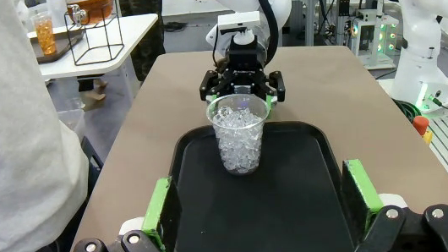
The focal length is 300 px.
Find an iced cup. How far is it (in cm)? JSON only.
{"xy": [238, 116], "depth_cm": 45.6}
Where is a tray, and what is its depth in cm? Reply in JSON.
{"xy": [274, 220], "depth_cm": 39.3}
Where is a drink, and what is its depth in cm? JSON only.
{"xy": [97, 6], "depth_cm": 77.8}
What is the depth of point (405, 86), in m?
0.82
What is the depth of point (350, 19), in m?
2.65
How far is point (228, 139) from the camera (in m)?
0.42
